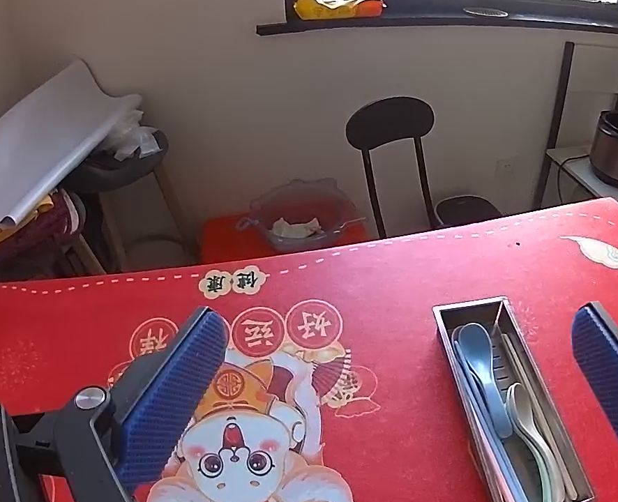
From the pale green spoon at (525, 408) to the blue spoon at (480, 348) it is 0.093 metres.
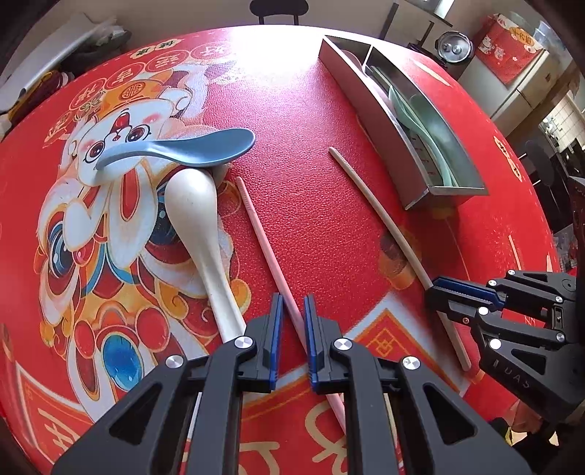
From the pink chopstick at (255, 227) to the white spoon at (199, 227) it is 0.037 metres.
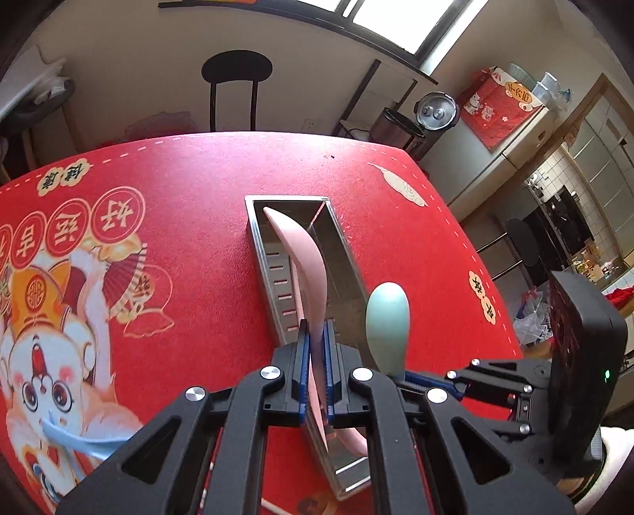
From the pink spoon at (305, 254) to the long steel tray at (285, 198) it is 0.147 metres.
